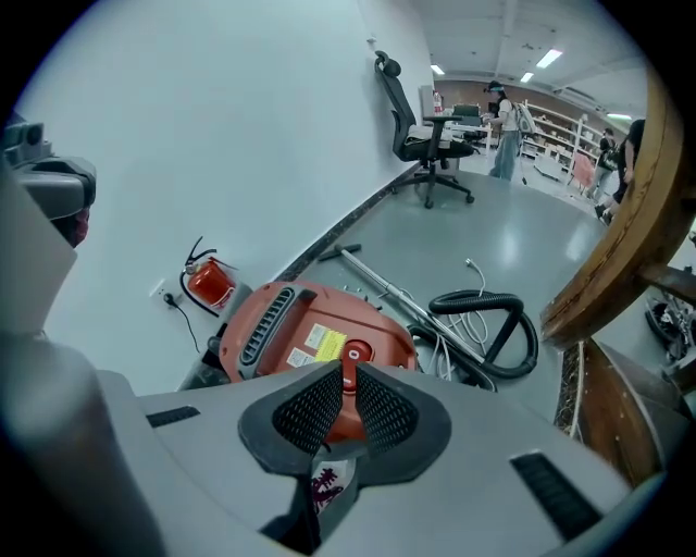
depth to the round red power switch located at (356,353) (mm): 175
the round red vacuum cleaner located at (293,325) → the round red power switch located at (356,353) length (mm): 93
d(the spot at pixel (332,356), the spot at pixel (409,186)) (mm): 1750
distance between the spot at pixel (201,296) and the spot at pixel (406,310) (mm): 769
